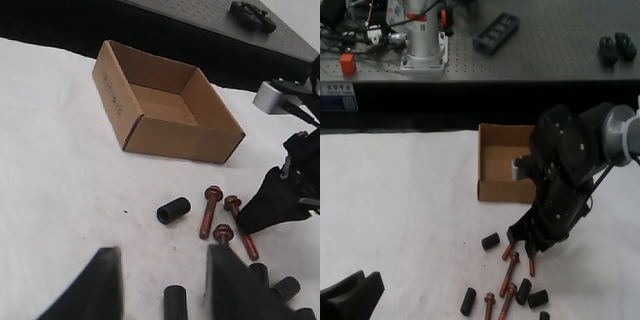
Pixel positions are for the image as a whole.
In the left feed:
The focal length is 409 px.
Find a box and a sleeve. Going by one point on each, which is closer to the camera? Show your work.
Box: pixel (176, 141), depth ≈ 45.3 cm
Sleeve: pixel (175, 310), depth ≈ 30.2 cm
Depths: 30.2 < 45.3
Closer: sleeve
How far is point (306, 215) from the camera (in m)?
0.374
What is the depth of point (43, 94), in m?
0.451
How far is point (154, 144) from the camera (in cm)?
44.6
